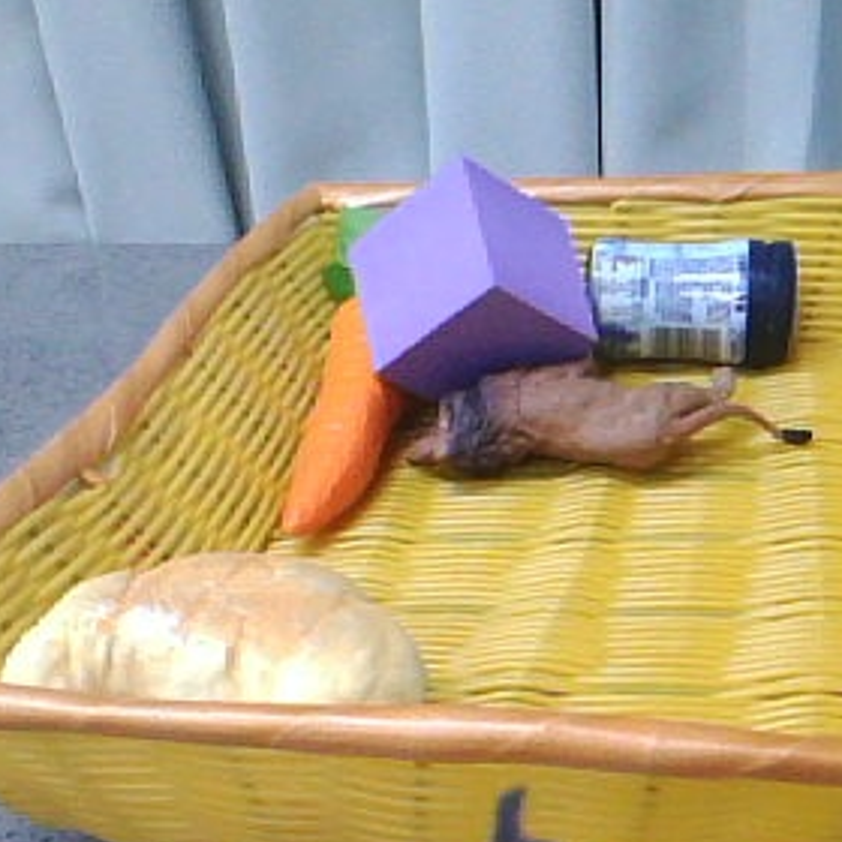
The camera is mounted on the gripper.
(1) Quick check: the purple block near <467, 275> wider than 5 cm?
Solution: yep
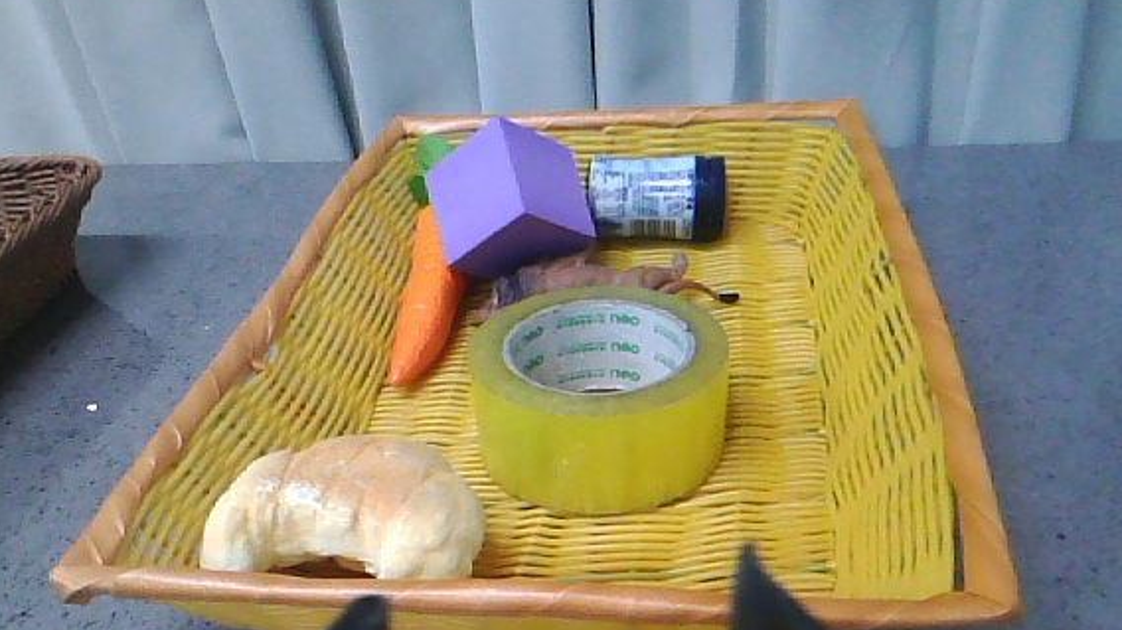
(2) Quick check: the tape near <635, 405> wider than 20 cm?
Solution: nope
